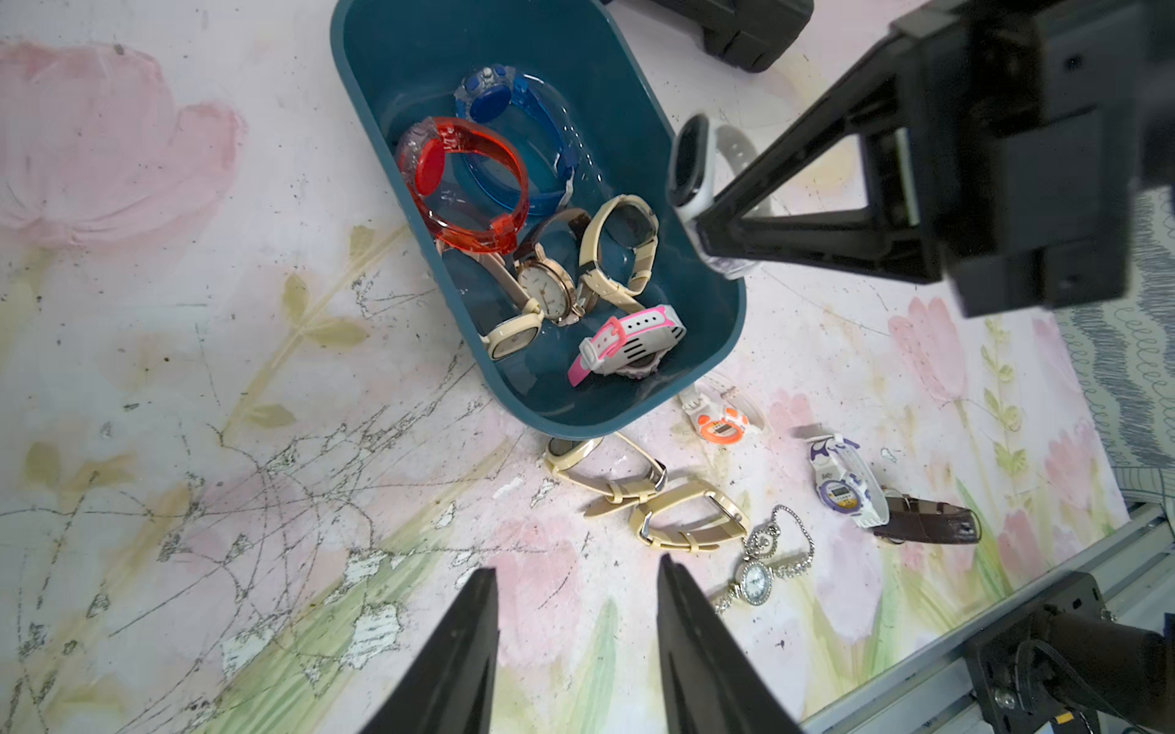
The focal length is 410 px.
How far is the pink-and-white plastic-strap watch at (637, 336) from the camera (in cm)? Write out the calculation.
True size ≈ 6.5 cm
Edge pixels: (578, 357), (680, 321)
Size in pixels = √((680 − 578)² + (357 − 321)²) = 108 px
Distance from the camera = focal length × true size / size in pixels = 410 × 6.5 / 108 = 24.7 cm
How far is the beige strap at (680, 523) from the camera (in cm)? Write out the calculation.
True size ≈ 5.9 cm
Edge pixels: (642, 540), (733, 502)
Size in pixels = √((733 − 642)² + (540 − 502)²) = 99 px
Distance from the camera = focal length × true size / size in pixels = 410 × 5.9 / 99 = 24.4 cm
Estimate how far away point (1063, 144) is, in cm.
8.6
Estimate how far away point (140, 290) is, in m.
0.197
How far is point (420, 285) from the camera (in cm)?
24.4
